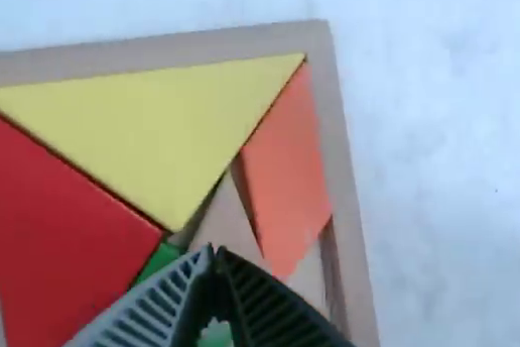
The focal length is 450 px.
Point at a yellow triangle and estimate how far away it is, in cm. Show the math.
Pixel: (140, 122)
Opposite edges: (139, 70), (156, 221)
Apparent span = √((156 - 139)² + (221 - 70)²) = 152 px
Physical span ≈ 4.5 cm
Depth = focal length × physical span / apparent span = 450 × 4.5 / 152 = 13.3 cm
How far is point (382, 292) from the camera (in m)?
0.159
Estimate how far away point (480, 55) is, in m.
0.164
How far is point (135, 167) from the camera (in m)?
0.135
